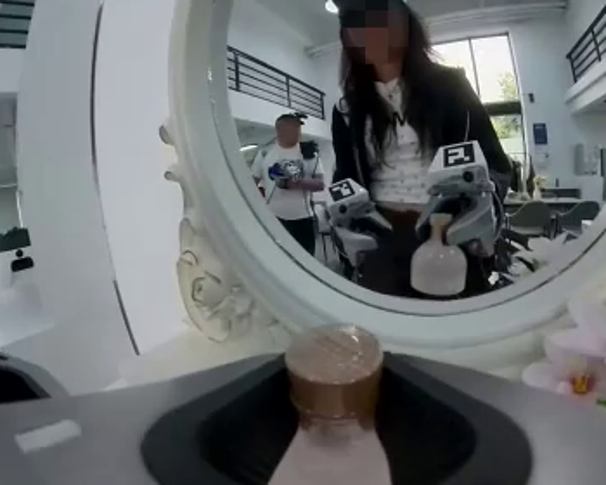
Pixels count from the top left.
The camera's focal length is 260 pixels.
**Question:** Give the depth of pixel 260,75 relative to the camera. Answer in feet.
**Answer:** Approximately 15.7 ft

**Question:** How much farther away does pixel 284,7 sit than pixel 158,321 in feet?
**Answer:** Approximately 12.2 ft

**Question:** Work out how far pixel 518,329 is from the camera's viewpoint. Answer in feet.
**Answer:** Approximately 0.4 ft

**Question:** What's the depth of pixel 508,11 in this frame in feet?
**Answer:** Approximately 10.1 ft

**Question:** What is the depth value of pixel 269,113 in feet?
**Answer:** Approximately 16.8 ft

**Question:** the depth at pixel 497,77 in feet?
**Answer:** Approximately 12.9 ft

